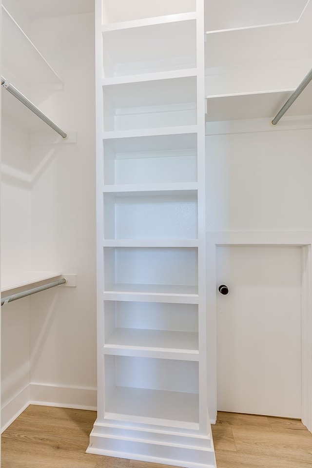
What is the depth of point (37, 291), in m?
1.417
